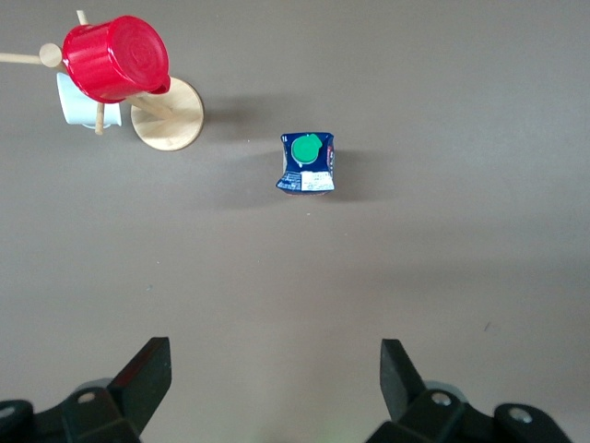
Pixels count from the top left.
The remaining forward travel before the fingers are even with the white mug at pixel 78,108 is 0.298 m.
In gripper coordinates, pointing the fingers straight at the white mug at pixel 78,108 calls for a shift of 0.266 m to the left and 0.184 m up.
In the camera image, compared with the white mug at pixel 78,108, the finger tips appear lower.
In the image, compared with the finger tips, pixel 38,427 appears lower.
